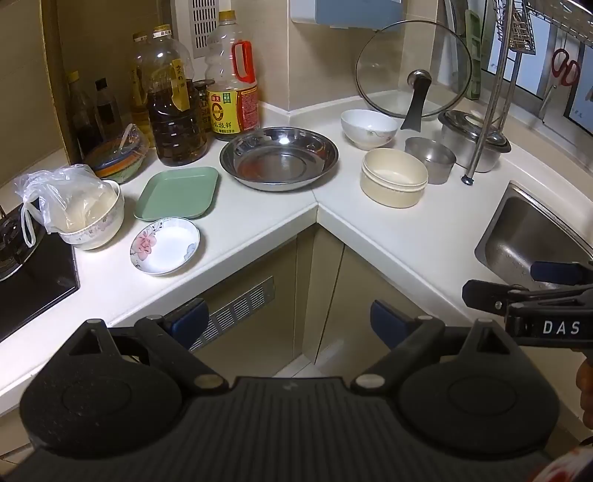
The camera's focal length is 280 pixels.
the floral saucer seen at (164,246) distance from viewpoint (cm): 36.6
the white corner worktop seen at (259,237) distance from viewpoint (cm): 38.4
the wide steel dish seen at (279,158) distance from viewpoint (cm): 52.5
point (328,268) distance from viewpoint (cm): 53.7
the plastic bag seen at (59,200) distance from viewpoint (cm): 27.8
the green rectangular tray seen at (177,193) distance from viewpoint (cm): 45.3
